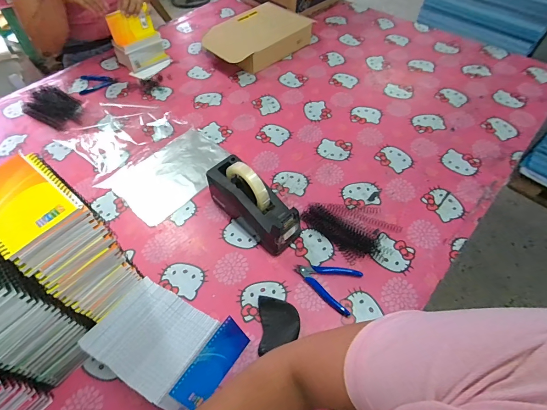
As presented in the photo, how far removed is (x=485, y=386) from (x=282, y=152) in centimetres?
64.9

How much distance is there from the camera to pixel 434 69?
999 mm

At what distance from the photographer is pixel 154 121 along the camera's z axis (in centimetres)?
82.8

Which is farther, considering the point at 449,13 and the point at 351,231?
the point at 449,13

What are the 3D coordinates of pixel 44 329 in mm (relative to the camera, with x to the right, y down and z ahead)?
(-306, 166, 399)

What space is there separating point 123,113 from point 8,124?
0.321m

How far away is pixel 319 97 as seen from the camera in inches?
35.86

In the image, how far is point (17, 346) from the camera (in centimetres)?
37.8

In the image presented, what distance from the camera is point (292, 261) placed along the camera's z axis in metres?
0.612

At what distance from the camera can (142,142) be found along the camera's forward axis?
0.782m

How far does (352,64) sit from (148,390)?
1016mm

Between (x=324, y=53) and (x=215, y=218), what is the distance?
0.729 metres

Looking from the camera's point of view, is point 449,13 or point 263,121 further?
point 449,13

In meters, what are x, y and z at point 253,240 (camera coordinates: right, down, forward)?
(-0.042, 0.073, 0.635)

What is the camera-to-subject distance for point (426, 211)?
0.682 m

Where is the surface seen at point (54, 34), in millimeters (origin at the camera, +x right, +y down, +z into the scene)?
(-681, -529, 930)

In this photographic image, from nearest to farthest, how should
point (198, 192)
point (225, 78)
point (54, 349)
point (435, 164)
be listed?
point (54, 349) < point (198, 192) < point (435, 164) < point (225, 78)

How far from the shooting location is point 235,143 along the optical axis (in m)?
0.797

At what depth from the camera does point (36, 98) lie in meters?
0.890

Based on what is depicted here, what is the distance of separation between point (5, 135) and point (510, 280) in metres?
1.921

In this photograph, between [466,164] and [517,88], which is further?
[517,88]

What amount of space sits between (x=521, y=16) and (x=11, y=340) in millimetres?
2115

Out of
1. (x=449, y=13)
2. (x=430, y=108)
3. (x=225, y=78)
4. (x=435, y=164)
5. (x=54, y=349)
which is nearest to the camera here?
(x=54, y=349)
